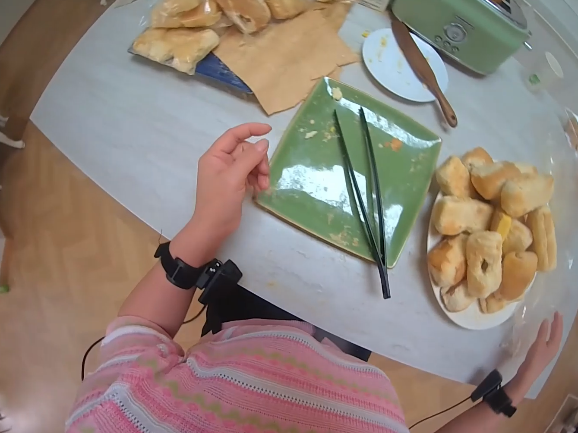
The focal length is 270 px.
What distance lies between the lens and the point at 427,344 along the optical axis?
370mm

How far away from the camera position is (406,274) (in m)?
0.385

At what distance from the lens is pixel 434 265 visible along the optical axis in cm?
32.8

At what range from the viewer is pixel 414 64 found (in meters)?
0.401

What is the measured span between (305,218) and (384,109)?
22.0cm

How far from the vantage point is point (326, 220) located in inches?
14.75

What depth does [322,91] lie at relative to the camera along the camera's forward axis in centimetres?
38.6

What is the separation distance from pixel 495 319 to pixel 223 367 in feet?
1.543

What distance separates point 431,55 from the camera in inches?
15.84

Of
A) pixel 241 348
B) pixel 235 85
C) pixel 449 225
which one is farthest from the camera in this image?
pixel 235 85

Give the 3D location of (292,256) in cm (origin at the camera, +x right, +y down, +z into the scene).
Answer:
(0.5, 5.8, 38.1)

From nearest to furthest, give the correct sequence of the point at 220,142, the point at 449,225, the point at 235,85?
the point at 220,142
the point at 449,225
the point at 235,85

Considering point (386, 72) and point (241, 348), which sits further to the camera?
point (386, 72)

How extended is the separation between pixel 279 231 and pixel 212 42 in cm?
34.5

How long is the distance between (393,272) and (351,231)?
9.8 cm

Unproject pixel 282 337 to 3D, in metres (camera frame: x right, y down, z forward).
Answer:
(-0.008, 0.128, 0.260)

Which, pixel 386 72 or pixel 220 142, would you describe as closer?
pixel 220 142

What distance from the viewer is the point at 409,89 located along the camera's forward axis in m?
0.405

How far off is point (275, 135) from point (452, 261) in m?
0.327

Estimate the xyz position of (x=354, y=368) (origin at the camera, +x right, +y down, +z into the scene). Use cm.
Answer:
(7.3, 17.8, 26.3)

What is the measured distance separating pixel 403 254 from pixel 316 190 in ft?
0.556

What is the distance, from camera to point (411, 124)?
0.381 m

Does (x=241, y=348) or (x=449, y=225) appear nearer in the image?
(x=241, y=348)
